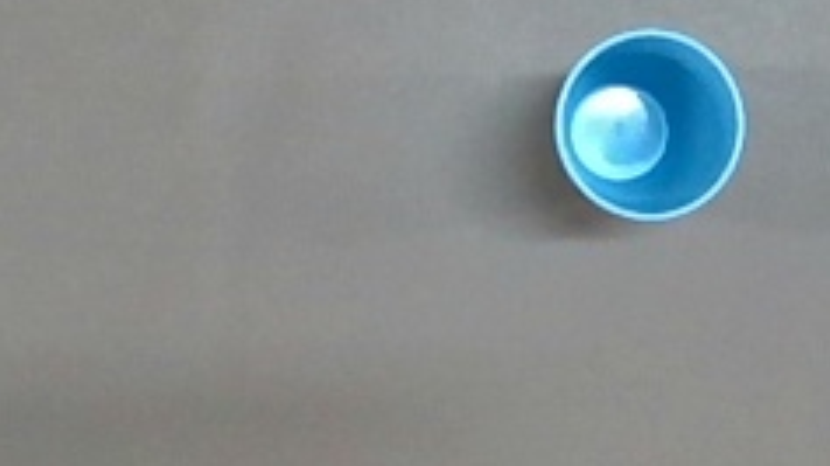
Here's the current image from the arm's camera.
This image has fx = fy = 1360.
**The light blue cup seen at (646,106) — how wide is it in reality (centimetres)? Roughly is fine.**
Approximately 9 centimetres.

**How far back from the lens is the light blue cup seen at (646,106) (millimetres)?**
Approximately 656 millimetres.

